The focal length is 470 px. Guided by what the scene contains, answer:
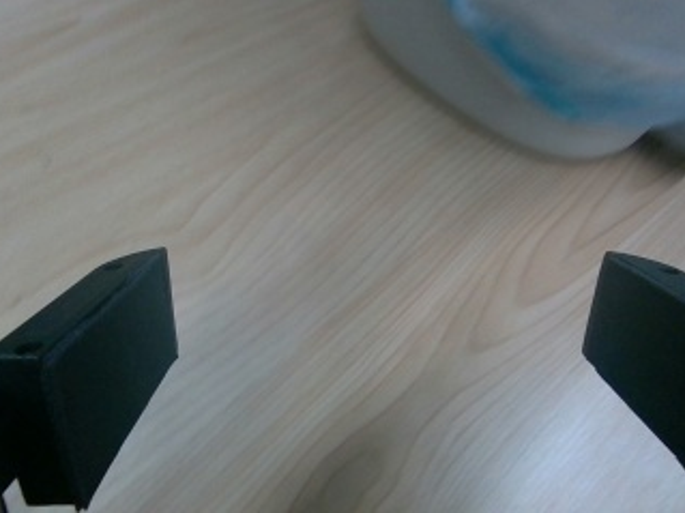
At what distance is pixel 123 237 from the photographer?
0.635 ft

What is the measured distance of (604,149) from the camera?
0.698 ft

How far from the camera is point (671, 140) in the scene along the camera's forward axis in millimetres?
212

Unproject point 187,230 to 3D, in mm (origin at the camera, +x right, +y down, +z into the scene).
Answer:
(-66, -11, 197)

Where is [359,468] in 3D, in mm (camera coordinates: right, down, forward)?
(6, 70, 154)

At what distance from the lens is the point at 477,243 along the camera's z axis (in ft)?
0.652

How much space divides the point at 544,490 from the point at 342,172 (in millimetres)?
146

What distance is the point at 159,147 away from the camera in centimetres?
21.8

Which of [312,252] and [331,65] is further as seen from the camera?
[331,65]

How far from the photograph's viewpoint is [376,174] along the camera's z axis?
0.215 meters

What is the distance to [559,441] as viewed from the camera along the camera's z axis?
6.31 inches

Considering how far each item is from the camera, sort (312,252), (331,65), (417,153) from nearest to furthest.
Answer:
(312,252) → (417,153) → (331,65)

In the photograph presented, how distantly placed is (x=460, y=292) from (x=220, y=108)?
14.7 centimetres

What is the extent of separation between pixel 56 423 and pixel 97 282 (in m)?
0.027

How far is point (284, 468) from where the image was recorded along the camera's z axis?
0.503 feet

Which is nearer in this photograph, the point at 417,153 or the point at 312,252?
the point at 312,252

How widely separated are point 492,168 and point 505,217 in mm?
28

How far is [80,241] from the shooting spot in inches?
7.54

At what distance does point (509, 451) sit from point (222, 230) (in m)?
0.138

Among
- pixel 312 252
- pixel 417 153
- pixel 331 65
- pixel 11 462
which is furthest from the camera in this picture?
pixel 331 65

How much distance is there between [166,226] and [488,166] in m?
0.148

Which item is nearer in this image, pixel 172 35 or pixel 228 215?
pixel 228 215

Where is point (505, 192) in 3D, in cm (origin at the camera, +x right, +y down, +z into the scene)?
(7.4, -2.9, 21.3)
